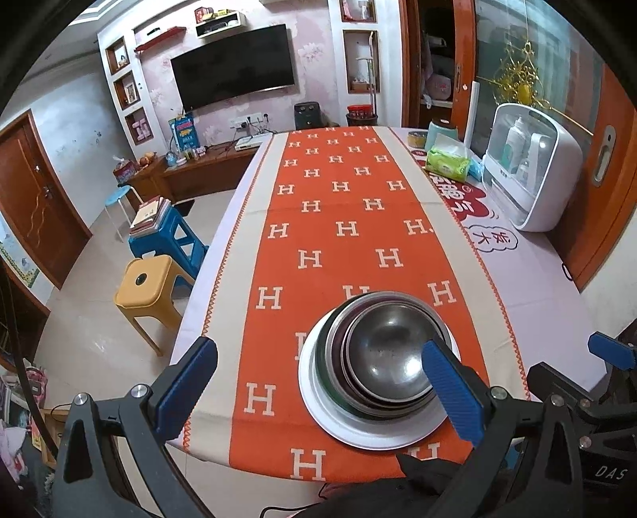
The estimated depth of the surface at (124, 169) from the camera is 1.7 metres.
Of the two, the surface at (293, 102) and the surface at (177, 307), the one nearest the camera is the surface at (177, 307).
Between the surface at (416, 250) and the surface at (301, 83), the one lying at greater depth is the surface at (301, 83).
